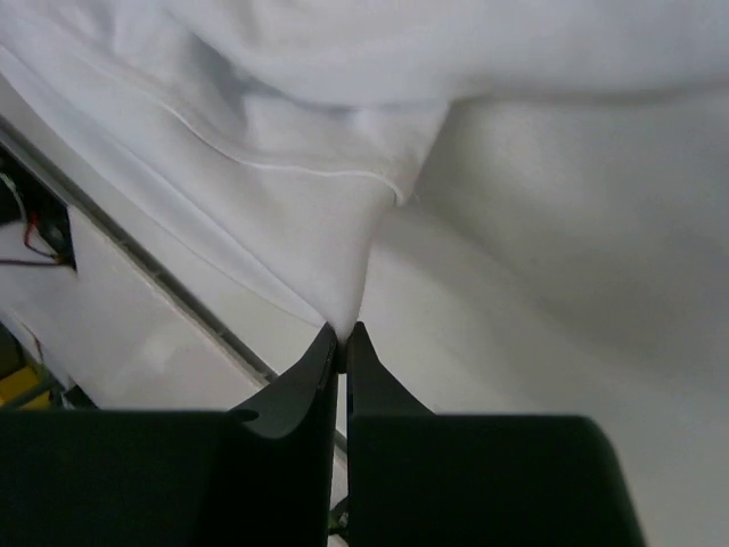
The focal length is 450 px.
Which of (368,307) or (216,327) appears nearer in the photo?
(368,307)

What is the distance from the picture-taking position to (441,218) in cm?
22.9

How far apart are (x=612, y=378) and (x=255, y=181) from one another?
19.5cm

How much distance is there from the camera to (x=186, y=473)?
31 millimetres

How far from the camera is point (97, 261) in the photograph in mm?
493

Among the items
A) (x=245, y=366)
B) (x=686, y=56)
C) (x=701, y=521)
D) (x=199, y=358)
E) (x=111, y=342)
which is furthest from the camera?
(x=111, y=342)

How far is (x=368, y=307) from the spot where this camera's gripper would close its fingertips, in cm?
14.1

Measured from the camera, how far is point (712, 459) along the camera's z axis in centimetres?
20.7

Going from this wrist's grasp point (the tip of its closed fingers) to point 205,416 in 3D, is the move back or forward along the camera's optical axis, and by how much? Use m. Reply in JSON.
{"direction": "back", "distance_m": 0.116}

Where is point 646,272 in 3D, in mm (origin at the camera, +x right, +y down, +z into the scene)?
(118, -3, 186)

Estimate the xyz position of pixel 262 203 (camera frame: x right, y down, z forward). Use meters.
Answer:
(-0.045, -0.034, 0.197)

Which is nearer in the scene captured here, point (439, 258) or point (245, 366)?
point (439, 258)

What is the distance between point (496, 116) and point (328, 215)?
3.29 inches

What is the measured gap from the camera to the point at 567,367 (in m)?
0.228

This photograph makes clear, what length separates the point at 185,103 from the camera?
0.215 meters

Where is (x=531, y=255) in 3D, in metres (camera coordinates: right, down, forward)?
(0.079, -0.012, 0.211)

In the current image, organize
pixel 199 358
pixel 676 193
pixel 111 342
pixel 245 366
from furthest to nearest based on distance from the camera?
1. pixel 111 342
2. pixel 199 358
3. pixel 245 366
4. pixel 676 193

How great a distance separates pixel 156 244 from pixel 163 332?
0.385 ft

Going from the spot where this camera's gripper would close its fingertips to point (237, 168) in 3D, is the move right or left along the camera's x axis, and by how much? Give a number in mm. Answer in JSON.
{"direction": "left", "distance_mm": 53}

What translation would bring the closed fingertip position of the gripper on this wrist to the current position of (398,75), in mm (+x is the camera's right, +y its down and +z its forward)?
(20, -98, 27)

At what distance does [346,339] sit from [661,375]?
0.534ft

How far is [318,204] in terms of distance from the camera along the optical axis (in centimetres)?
18.9

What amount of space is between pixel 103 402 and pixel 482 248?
80.2 cm

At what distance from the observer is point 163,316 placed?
463 mm

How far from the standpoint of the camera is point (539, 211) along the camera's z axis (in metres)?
0.199

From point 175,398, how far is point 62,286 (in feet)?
0.771
